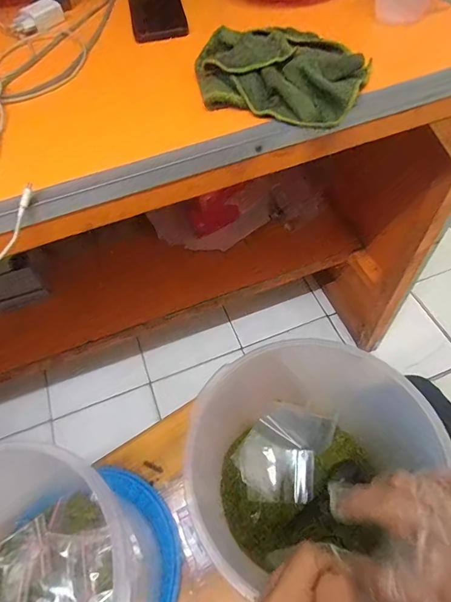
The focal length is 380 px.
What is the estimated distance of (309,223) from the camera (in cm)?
102.1

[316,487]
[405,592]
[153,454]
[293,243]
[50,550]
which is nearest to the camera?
[405,592]

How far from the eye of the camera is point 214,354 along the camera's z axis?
47.04 inches

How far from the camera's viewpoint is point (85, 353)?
1.167 metres

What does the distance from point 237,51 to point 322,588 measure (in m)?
0.512

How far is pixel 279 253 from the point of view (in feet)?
3.531

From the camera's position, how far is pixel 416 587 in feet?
0.763

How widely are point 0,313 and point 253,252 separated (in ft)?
2.291

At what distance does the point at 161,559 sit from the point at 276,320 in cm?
82.4

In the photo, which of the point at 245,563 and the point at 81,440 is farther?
the point at 81,440

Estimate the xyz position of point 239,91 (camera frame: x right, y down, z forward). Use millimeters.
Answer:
(16, -239, 438)

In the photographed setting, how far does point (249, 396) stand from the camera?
2.077ft

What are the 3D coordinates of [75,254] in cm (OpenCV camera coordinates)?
(-40.6, -12.5, 103.6)

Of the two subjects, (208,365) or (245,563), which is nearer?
(245,563)

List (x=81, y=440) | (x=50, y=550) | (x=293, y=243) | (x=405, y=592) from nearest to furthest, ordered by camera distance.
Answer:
(x=405, y=592)
(x=50, y=550)
(x=293, y=243)
(x=81, y=440)

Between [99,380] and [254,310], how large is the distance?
53.9 cm

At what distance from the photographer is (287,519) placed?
53.9 cm

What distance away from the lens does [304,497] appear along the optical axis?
55.5 centimetres

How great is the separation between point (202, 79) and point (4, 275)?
745 millimetres

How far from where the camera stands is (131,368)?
3.899 ft

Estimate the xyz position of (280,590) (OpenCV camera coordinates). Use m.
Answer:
(0.036, 0.187, 0.248)

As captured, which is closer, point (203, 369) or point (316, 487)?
point (316, 487)

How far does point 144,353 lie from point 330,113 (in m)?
0.939
